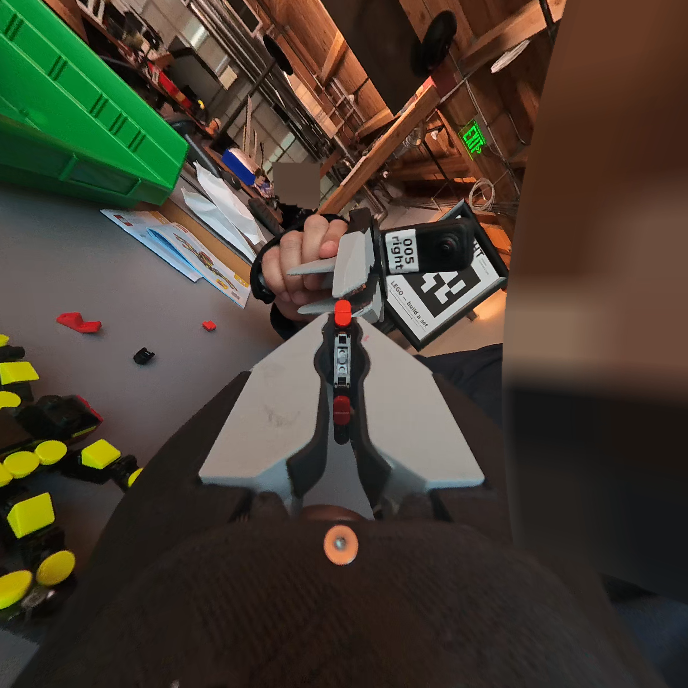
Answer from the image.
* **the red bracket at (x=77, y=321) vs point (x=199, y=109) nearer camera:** The red bracket at (x=77, y=321)
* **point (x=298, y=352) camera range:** 10.4 centimeters
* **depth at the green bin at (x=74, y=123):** 31.5 centimeters
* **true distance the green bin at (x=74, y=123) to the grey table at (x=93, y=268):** 23.6 centimeters
